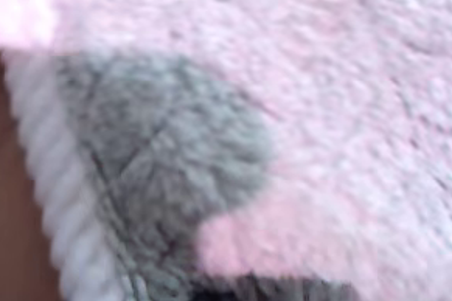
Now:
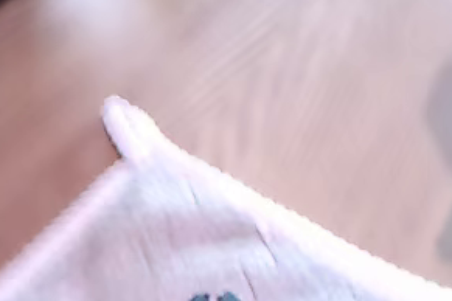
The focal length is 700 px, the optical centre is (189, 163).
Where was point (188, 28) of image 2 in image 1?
out of view
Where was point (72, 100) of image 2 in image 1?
out of view
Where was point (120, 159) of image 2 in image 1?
out of view
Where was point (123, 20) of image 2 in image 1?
out of view
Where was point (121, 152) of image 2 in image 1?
out of view
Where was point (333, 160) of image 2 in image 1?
out of view
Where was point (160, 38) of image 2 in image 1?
out of view
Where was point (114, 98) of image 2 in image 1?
out of view
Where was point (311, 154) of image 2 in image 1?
out of view
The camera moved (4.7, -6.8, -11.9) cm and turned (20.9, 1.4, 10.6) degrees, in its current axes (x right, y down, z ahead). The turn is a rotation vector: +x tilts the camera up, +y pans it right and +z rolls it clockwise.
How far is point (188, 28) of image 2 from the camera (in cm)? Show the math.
Same point in image 1: out of view, so can't triangulate
Depth by eye ≈ 39.3 cm
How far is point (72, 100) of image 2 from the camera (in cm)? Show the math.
Same point in image 1: out of view, so can't triangulate
Depth by eye ≈ 36.5 cm
